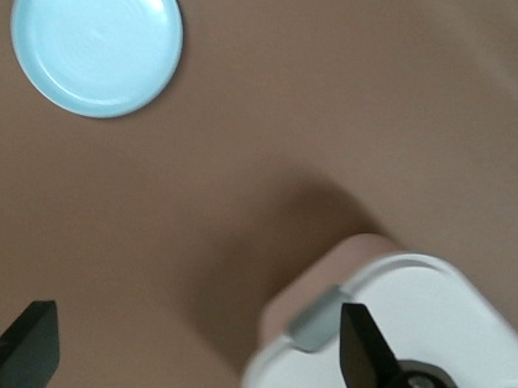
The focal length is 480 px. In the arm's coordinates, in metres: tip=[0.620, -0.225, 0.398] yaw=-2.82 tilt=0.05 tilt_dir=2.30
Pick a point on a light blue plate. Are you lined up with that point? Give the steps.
Light blue plate: pixel (97, 32)
Where the gripper would land: (214, 157)
Error right in the picture ≈ -0.127 m
Error up in the picture ≈ 0.145 m
Picture right, in the arm's axes = (cos(yaw), sin(yaw)) = (cos(-2.82), sin(-2.82)) = (-0.949, -0.316)
Picture up, in the arm's axes = (-sin(yaw), cos(yaw)) = (0.316, -0.949)
Move = error right * picture right + error up * picture up = -0.127 * (-0.949, -0.316) + 0.145 * (0.316, -0.949) = (0.166, -0.097) m
Target = tip + move = (0.620, -0.225) + (0.166, -0.097) = (0.786, -0.322) m
Distance to move = sqrt(0.166^2 + (-0.097)^2) = 0.192 m
Lined up (within 0.02 m)? 0.192 >= 0.02, so no
